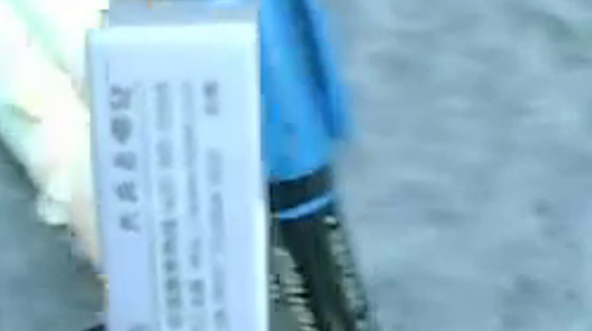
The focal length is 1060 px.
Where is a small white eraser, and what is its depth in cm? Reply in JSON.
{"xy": [171, 65], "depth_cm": 10.1}
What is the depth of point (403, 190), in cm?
15.4
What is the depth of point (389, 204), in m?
0.154
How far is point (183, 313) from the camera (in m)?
0.112
